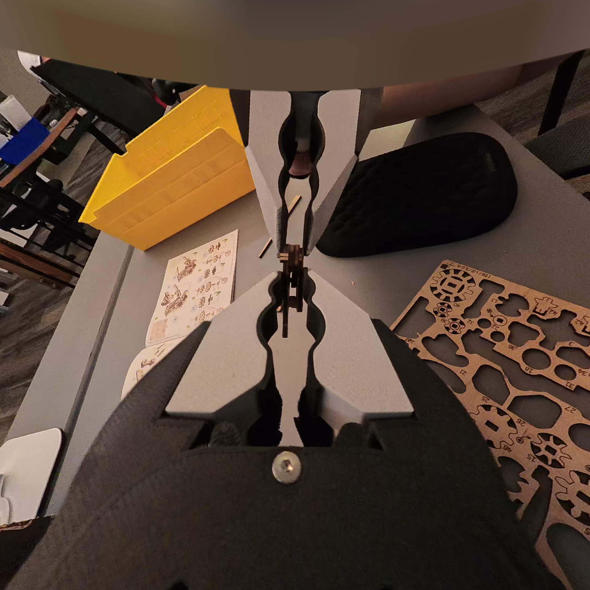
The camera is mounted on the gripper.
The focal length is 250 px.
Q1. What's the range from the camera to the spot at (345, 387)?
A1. Approx. 2.8 inches.

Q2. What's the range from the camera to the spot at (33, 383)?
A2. Approx. 16.7 inches.

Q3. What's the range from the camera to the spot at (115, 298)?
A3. Approx. 17.2 inches.

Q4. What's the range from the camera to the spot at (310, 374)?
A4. Approx. 3.0 inches.

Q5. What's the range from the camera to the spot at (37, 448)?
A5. Approx. 13.0 inches.

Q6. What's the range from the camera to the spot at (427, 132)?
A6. Approx. 11.4 inches.

